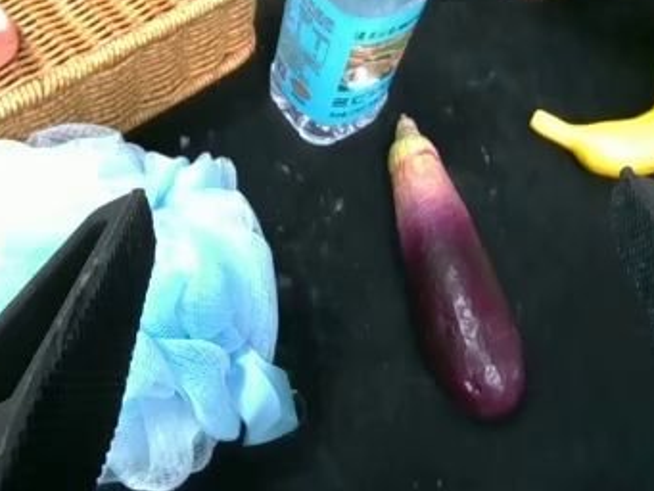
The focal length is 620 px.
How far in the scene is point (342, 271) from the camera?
32.2 centimetres

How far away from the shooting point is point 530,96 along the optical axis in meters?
0.396

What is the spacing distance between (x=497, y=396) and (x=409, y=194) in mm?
109

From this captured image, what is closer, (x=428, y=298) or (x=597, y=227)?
(x=428, y=298)

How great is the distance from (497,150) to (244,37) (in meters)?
0.164

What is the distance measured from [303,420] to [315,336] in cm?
4.0

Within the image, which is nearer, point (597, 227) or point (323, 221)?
point (323, 221)

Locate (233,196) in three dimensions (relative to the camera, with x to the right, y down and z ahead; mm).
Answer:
(-36, -19, 238)

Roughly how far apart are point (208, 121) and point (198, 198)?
0.125 metres

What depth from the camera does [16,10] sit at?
1.111 ft

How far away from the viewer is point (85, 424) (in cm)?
9.4

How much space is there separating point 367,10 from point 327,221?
0.113 m

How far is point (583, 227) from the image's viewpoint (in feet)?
1.187

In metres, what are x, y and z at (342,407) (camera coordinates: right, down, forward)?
(0.007, 0.076, 0.294)

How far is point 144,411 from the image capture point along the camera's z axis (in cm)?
19.9

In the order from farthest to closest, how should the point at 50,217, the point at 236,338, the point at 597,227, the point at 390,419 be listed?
the point at 597,227 > the point at 390,419 > the point at 236,338 > the point at 50,217

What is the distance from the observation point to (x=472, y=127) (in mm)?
377

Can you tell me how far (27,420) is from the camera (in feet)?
0.248

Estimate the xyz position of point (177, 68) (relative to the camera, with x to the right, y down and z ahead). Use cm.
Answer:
(-7.8, -9.3, 32.1)

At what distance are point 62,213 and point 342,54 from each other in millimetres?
155

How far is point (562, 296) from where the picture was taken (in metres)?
0.340

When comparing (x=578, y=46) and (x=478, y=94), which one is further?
(x=578, y=46)

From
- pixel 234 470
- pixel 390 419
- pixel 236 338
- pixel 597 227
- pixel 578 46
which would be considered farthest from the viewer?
pixel 578 46
